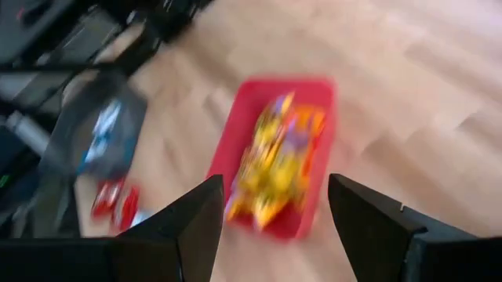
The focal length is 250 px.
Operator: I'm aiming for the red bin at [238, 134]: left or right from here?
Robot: left
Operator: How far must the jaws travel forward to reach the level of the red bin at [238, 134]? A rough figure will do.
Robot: about 23 cm
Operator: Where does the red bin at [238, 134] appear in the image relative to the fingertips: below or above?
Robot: above
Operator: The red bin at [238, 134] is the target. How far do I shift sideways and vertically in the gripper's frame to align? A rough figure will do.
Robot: left 3 cm, down 6 cm
